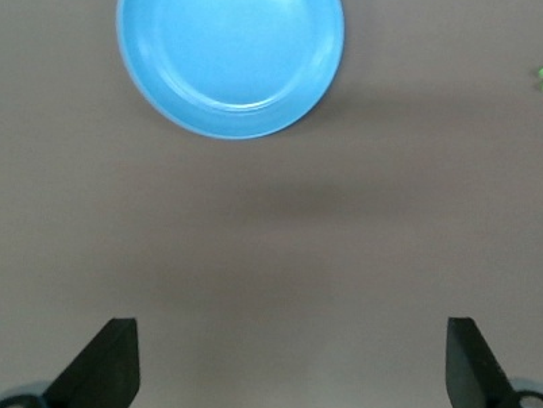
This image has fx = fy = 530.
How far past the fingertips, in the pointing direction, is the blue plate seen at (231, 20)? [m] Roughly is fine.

0.32 metres

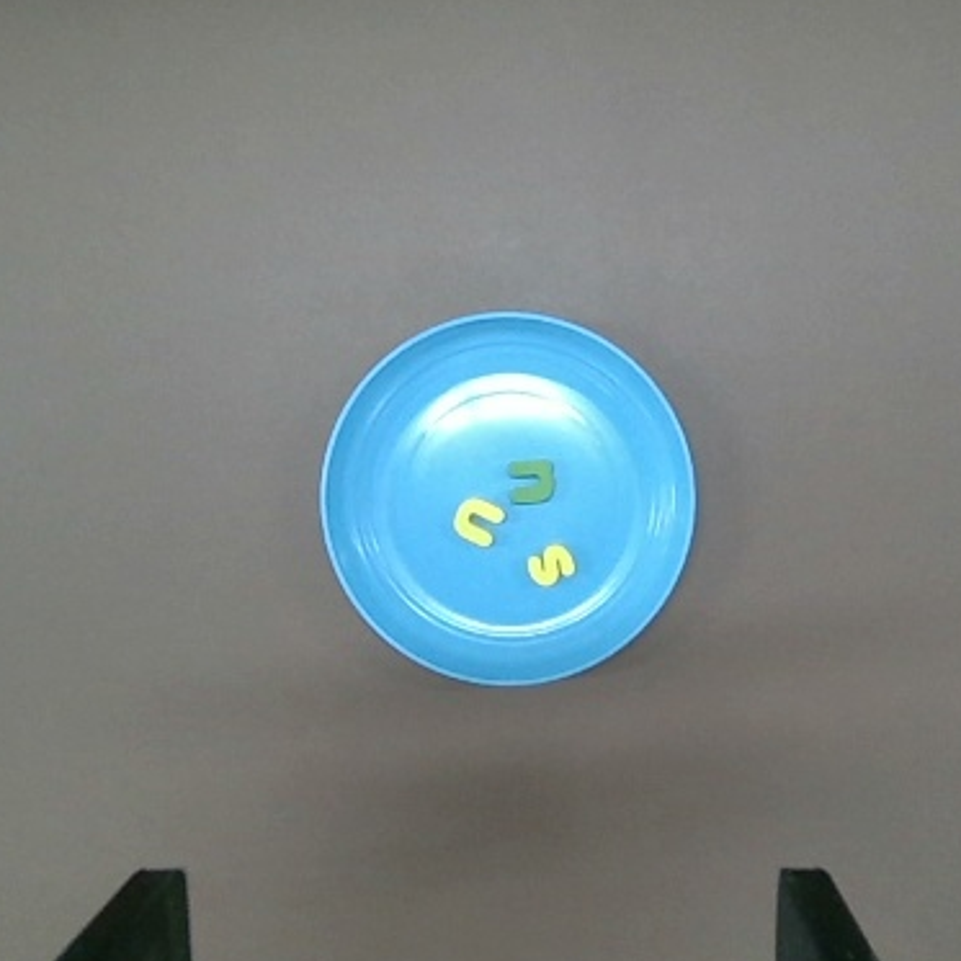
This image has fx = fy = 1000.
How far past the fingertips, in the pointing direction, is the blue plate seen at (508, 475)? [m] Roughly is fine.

0.39 metres

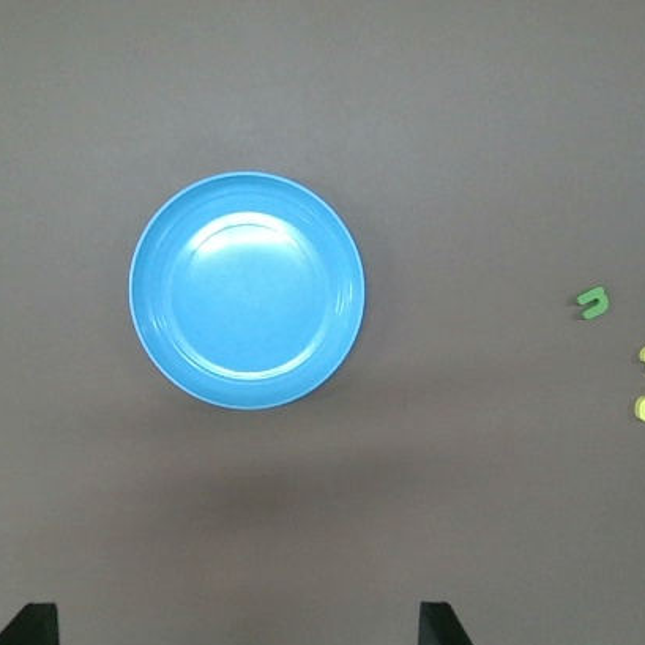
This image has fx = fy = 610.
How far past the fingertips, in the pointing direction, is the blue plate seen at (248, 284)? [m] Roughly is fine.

0.38 metres

